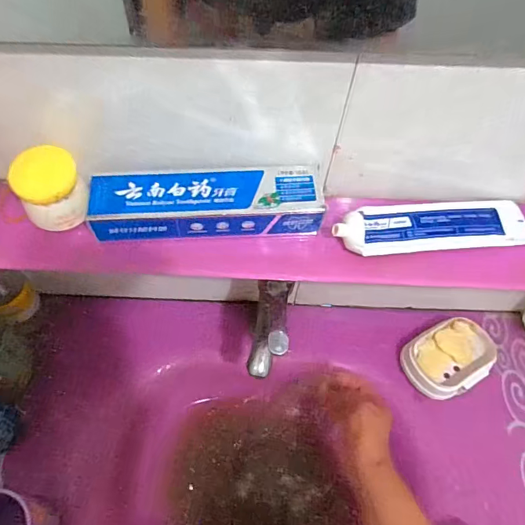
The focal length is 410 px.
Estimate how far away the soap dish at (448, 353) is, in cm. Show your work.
Edges: (411, 383), (487, 333)
Actual size ≈ 13.2 cm
Size in the image = √((487 - 411)² + (383 - 333)²) = 91 px
Distance from the camera = focal length · actual size / size in the image = 410 · 13.2 / 91 = 59.5 cm
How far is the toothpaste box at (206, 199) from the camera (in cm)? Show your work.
Edges: (88, 207), (323, 199)
Actual size ≈ 22.5 cm
Size in the image = √((323 - 88)² + (207 - 199)²) = 235 px
Distance from the camera = focal length · actual size / size in the image = 410 · 22.5 / 235 = 39.3 cm
